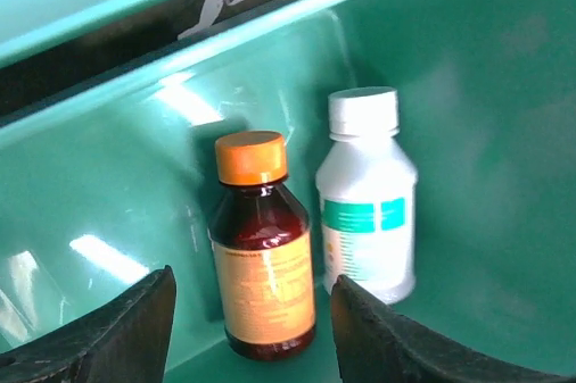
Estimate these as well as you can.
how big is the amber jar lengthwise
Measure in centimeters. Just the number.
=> 10.0
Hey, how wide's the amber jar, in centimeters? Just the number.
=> 4.0
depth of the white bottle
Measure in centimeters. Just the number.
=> 19.3
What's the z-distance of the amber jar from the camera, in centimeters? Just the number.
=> 18.0
